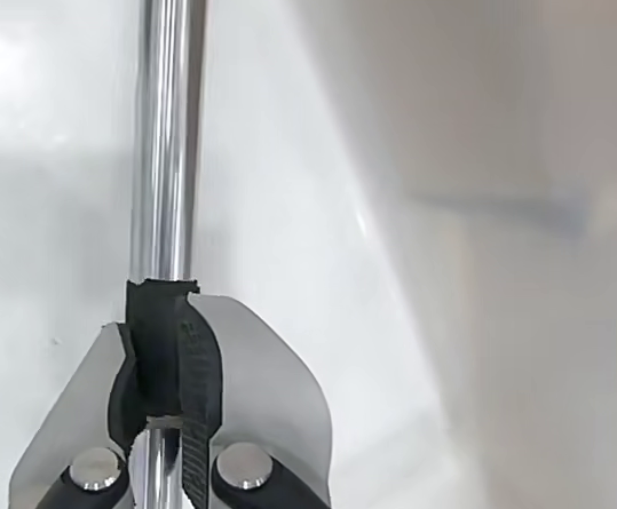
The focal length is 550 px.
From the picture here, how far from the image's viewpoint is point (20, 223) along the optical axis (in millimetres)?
140

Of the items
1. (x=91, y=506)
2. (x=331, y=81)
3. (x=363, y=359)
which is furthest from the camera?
(x=363, y=359)

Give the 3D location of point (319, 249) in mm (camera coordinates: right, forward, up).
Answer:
(1, 175, 1)

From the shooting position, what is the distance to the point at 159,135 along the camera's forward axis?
0.402ft

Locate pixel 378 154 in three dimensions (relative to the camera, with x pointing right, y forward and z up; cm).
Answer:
(1.9, 17.4, 3.0)

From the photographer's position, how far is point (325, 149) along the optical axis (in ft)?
0.553

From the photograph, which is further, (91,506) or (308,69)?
(308,69)

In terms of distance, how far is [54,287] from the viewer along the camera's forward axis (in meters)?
0.146

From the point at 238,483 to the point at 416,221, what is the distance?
0.121 metres

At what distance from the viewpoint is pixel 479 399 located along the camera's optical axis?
0.205 m

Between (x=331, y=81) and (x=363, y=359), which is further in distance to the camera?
(x=363, y=359)

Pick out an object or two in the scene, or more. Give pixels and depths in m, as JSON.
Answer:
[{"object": "rod", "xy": [176, 56], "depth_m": 0.123}]

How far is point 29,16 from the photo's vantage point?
13.2cm

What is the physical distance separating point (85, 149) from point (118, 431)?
0.271ft

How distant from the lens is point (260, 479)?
80 mm

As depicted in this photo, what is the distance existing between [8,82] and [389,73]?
0.330ft

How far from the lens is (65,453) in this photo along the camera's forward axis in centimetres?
8.3
